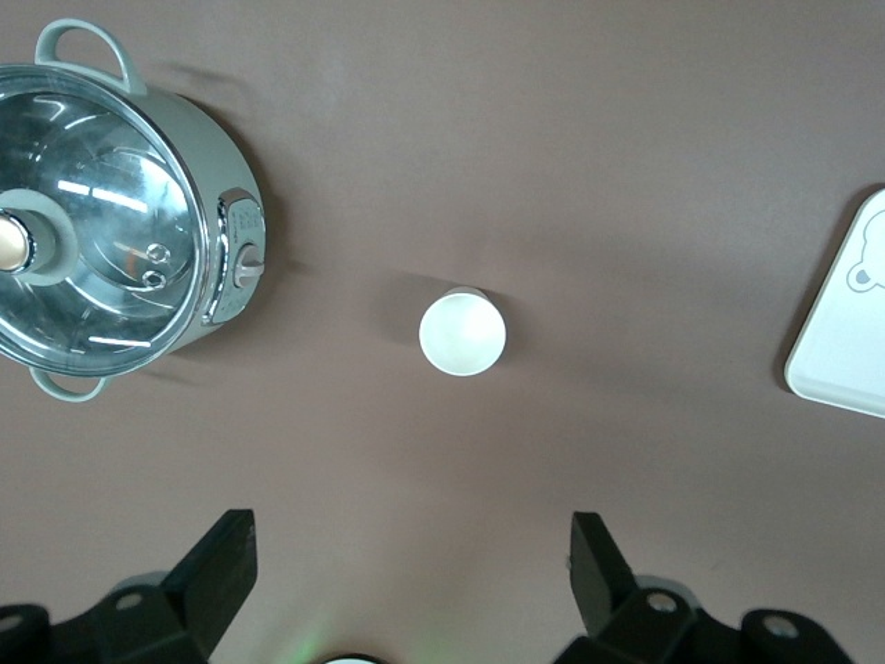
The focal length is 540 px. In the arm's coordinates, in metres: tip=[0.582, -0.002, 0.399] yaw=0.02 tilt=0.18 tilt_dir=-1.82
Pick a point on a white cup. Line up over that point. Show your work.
White cup: pixel (462, 332)
Spot straight below the gripper: (452, 313)
Error right in the image: about 0.009 m
Error up in the image: about -0.017 m
Image right, in the arm's axes = (cos(yaw), sin(yaw)) = (cos(0.02), sin(0.02)) = (1.000, 0.020)
Image up, in the arm's axes = (-sin(yaw), cos(yaw)) = (-0.020, 1.000)
Move = error right * image right + error up * image up = 0.009 * (1.000, 0.020) + (-0.017) * (-0.020, 1.000) = (0.009, -0.017) m
Target = tip + move = (0.582, -0.002) + (0.009, -0.017) = (0.591, -0.019) m
Length of the move = sqrt(0.009^2 + (-0.017)^2) = 0.019 m
Lined up before the move (within 0.02 m)? 0.019 < 0.02, so yes
